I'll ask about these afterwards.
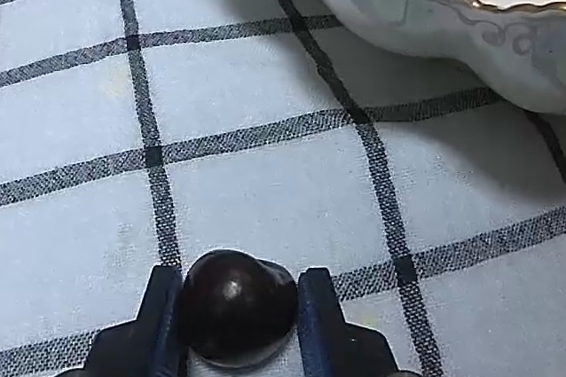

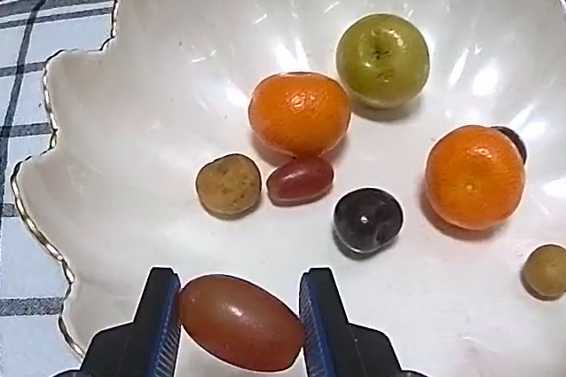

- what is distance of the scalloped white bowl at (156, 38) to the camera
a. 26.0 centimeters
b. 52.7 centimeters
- a
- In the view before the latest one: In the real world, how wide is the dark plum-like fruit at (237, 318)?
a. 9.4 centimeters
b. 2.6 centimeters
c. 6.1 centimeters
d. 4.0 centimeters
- b
